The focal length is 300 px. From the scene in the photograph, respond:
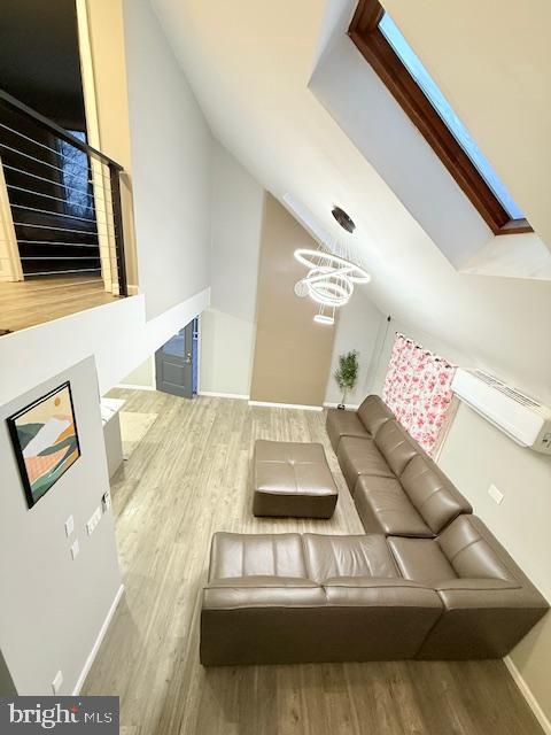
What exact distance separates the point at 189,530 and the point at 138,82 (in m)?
3.81

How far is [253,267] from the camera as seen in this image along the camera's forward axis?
204 inches

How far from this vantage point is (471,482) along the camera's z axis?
3.03 metres

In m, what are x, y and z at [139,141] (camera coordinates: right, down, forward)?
(-0.95, -1.57, 2.07)

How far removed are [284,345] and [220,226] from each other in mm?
2285

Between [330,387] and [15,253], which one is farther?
[330,387]

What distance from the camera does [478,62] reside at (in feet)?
2.68

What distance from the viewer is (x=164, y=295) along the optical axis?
2.99 meters

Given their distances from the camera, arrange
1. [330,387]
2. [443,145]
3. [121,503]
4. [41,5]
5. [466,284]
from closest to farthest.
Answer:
[443,145] → [466,284] → [41,5] → [121,503] → [330,387]

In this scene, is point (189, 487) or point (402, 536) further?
point (189, 487)

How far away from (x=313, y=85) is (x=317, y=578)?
10.2ft

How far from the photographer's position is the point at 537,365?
1959mm

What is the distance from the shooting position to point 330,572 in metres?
2.44

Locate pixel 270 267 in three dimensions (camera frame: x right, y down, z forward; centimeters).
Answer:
(-9, -172, 512)

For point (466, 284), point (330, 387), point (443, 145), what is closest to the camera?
point (443, 145)

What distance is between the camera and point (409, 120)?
1.37 metres

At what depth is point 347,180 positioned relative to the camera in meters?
1.88

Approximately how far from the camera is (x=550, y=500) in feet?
7.23

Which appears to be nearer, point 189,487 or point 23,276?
point 23,276

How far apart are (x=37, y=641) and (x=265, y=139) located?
371 centimetres

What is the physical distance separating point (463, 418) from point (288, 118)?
3151 mm

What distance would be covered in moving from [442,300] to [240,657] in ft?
9.69

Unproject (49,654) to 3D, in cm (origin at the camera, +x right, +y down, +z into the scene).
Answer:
(-124, 157, 164)
